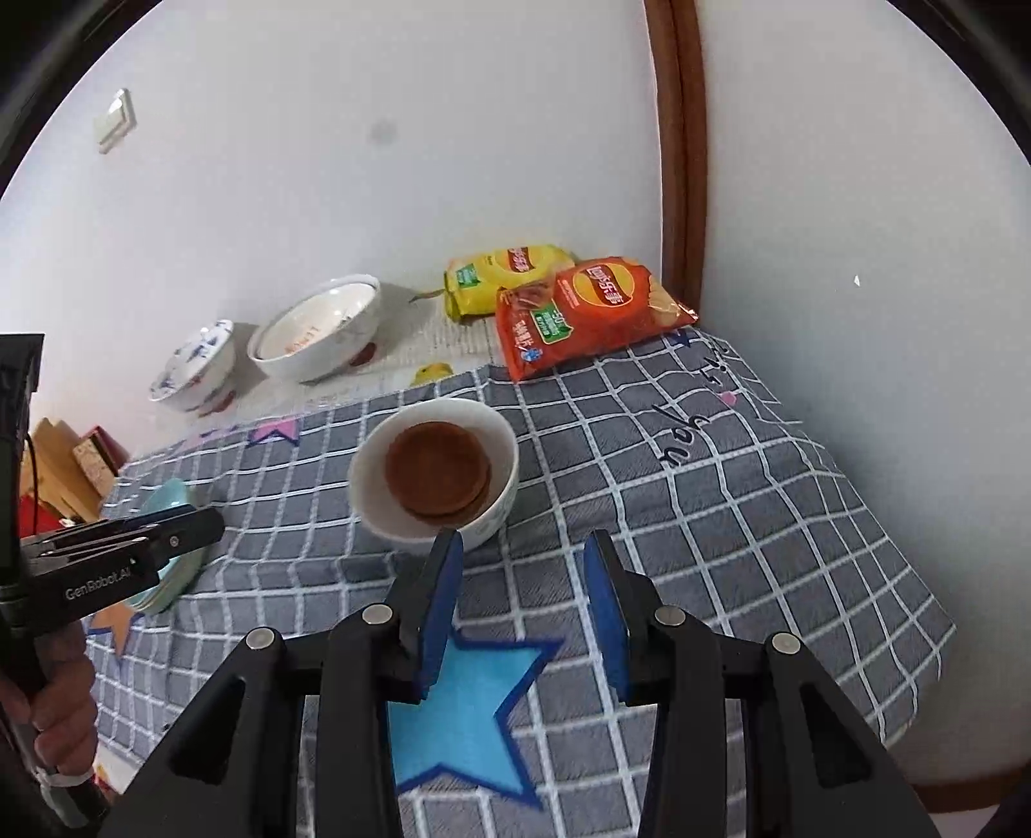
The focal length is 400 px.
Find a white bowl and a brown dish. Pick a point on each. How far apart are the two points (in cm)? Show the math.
White bowl: pixel (345, 330), depth ~ 39.8 cm
Brown dish: pixel (438, 467), depth ~ 27.4 cm
Gap in the image plane ~ 19.7 cm
Depth gap = 39.8 - 27.4 = 12.4 cm
Total distance = sqrt(gap in the image plane**2 + depth gap**2) = sqrt(19.7**2 + 12.4**2) = 23.3 cm
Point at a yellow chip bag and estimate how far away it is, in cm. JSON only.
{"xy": [474, 280], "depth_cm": 44.9}
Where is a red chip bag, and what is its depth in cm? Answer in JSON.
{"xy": [599, 307], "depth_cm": 37.1}
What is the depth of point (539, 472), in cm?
31.4
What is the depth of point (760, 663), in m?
0.061
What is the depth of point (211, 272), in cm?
43.9
